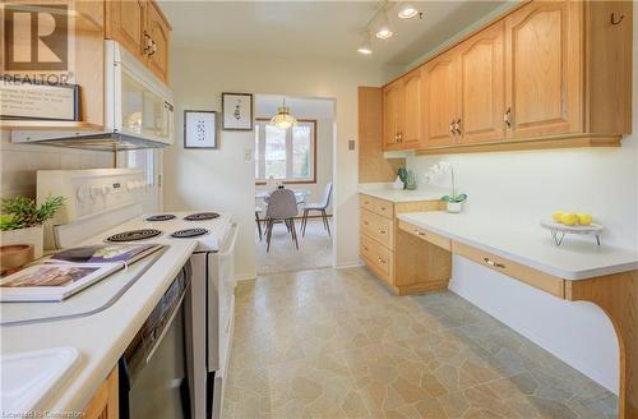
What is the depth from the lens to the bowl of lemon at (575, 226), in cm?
161.9
